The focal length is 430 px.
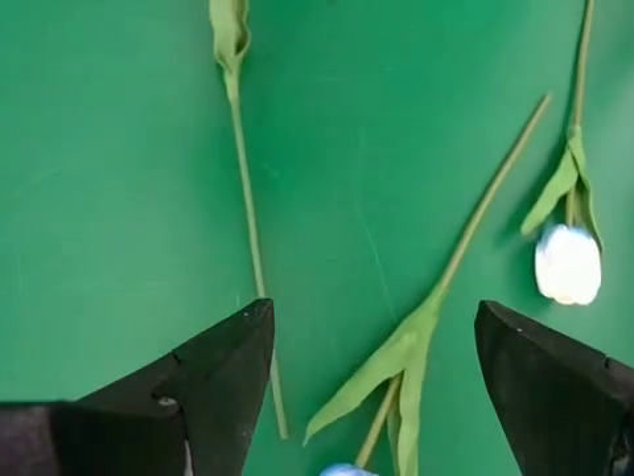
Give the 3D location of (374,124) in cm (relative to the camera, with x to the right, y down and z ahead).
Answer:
(3.8, -7.3, 27.7)

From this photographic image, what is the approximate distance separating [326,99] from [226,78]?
63 mm

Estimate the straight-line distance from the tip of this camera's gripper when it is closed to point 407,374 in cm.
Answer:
12.7

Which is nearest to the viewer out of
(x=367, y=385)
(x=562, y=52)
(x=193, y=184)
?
(x=367, y=385)

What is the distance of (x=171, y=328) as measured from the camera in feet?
0.720

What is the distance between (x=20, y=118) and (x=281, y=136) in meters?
0.139

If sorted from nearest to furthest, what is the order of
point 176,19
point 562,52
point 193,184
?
point 193,184 < point 176,19 < point 562,52

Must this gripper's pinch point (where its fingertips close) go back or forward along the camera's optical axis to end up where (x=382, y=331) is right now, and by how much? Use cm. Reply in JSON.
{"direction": "forward", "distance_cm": 13.1}

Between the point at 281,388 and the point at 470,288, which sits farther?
the point at 470,288

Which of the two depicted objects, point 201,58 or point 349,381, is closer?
point 349,381

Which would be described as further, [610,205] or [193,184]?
[610,205]

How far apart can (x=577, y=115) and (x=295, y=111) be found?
0.706 feet

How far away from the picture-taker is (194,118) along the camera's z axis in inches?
10.01

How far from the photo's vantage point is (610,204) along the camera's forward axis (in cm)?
29.8

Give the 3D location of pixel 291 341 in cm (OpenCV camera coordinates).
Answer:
(-1.3, 5.5, 22.9)

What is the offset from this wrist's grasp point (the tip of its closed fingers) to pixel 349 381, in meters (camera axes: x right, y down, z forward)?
(0.001, 0.054, 0.110)

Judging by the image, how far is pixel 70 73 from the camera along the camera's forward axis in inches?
9.76

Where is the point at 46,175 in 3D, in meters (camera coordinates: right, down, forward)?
(-0.140, -0.033, 0.229)

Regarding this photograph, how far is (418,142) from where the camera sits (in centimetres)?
28.0

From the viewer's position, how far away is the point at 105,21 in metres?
0.261

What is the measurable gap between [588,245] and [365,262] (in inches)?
5.37

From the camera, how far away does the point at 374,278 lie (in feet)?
0.812

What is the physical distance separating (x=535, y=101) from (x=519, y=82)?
0.060ft

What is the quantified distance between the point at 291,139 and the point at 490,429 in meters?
0.205

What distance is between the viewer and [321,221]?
0.251 m

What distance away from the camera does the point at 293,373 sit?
224 millimetres

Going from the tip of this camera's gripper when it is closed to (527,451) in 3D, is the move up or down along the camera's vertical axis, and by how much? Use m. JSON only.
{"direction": "down", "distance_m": 0.023}
